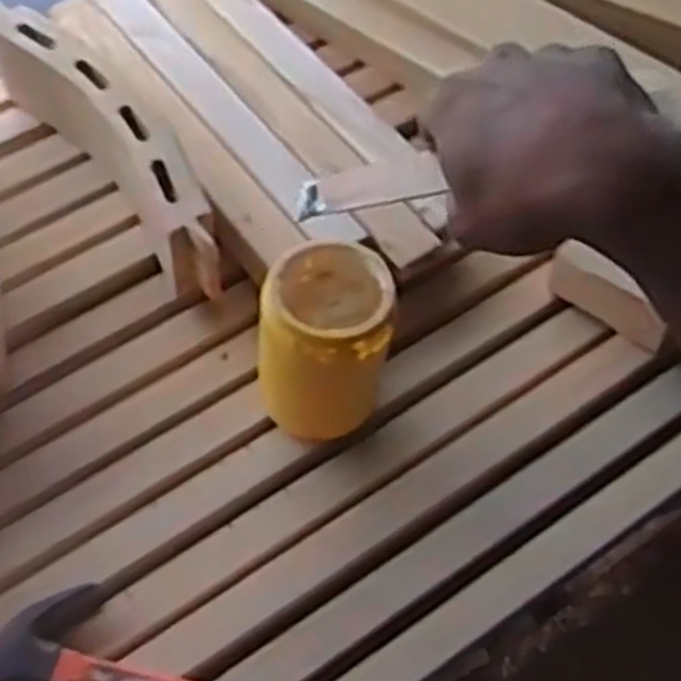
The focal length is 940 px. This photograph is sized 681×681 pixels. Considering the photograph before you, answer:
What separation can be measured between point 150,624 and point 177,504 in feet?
0.381

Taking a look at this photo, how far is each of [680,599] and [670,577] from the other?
2.1cm

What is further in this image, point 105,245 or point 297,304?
point 105,245

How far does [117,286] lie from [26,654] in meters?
0.329

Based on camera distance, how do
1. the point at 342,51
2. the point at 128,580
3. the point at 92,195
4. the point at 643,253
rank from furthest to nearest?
1. the point at 342,51
2. the point at 92,195
3. the point at 128,580
4. the point at 643,253

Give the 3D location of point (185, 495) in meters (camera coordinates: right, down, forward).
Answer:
(-0.127, 0.127, 0.751)

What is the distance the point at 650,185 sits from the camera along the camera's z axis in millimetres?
400

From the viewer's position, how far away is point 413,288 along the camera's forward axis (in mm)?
818

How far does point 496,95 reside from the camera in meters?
0.421

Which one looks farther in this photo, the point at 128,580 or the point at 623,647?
the point at 623,647

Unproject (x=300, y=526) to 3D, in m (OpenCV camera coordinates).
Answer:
(-0.030, 0.143, 0.711)

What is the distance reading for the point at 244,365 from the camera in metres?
0.781

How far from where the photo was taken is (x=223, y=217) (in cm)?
80.4

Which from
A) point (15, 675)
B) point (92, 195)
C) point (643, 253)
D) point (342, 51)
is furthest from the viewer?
point (342, 51)

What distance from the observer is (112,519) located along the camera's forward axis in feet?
2.410

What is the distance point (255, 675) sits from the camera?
2.319 feet

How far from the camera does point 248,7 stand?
93.7 centimetres

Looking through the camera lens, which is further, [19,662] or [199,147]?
[199,147]

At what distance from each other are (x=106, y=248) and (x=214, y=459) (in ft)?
0.695

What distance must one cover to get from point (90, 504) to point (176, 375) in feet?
0.424

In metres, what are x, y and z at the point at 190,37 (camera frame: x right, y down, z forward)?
(-0.144, -0.285, 0.911)

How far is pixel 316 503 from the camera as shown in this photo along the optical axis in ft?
2.390

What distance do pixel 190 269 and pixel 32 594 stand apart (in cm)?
28.7
